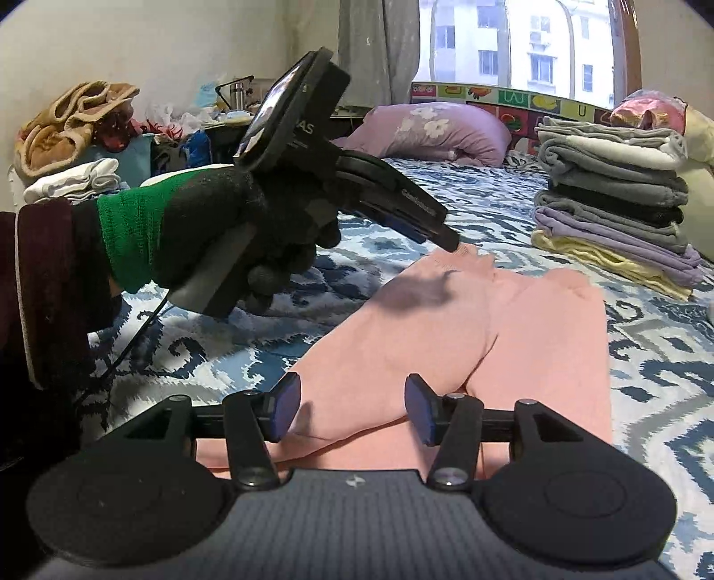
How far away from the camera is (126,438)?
0.185 ft

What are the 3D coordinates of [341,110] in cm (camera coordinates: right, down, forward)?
(-7.2, -115.7, 177.4)

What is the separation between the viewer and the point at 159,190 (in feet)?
0.563

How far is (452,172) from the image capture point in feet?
3.349

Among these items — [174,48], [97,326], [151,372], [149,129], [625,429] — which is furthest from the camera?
[174,48]

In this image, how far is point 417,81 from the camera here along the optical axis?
1570mm

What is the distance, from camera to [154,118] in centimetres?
112.2

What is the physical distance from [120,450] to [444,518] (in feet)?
0.209

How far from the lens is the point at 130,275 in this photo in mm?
180

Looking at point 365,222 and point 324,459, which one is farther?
point 365,222

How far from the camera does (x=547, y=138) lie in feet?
1.293

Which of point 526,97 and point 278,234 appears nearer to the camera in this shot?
point 278,234

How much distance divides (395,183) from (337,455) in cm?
16.0

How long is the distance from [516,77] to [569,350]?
1821mm

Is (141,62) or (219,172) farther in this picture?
(141,62)

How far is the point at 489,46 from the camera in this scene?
1.299m

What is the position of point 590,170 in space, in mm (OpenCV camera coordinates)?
(338, -187, 358)

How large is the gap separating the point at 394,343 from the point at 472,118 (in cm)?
131.8

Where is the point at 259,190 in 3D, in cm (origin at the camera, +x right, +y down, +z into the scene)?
(-5.6, -6.7, 18.6)

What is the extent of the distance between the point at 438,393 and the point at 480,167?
3.828 feet

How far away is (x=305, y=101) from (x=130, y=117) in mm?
1372

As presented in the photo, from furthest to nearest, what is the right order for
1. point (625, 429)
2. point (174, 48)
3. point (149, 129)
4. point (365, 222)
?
point (174, 48) > point (149, 129) > point (365, 222) > point (625, 429)

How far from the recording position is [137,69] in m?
1.137
